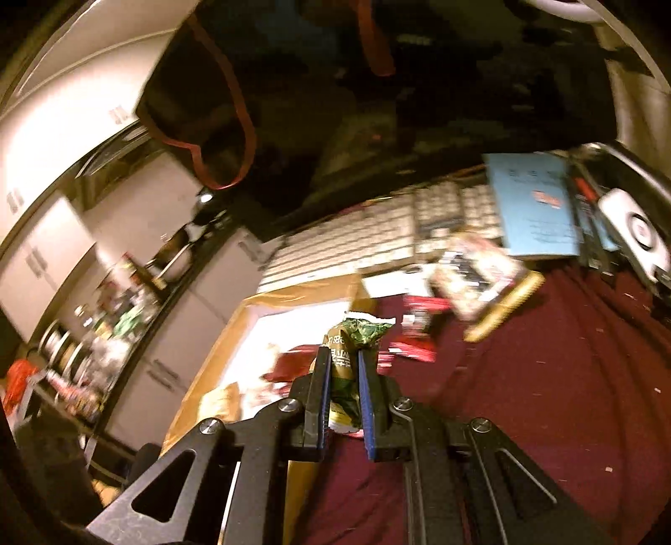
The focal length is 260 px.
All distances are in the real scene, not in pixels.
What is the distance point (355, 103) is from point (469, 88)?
0.14 meters

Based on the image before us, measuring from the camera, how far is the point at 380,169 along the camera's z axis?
339 mm

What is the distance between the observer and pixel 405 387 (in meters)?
0.20

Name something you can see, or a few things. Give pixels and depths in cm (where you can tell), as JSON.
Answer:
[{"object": "maroon cloth", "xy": [545, 398], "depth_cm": 12.3}, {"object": "blue booklet", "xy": [533, 205], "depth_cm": 20.2}, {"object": "green snack pouch", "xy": [357, 339]}]

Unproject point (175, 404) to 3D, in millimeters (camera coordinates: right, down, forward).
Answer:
(-692, 486, 835)

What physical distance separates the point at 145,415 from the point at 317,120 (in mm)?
1138

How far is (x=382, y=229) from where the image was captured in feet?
1.09

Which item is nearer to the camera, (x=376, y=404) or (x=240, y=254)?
(x=376, y=404)

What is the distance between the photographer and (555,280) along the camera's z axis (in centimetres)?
17.1

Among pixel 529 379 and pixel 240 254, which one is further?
pixel 240 254

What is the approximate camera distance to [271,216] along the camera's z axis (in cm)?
46.6

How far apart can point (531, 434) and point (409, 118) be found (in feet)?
1.11

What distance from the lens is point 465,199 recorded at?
0.28 metres

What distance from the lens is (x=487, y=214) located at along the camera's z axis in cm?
24.4

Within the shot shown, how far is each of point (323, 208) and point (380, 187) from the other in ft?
0.36

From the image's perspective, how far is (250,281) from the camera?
1.23 m

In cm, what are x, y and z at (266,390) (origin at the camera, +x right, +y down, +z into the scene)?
(-8.7, 11.9, 27.2)

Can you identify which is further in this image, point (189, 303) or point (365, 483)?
point (189, 303)
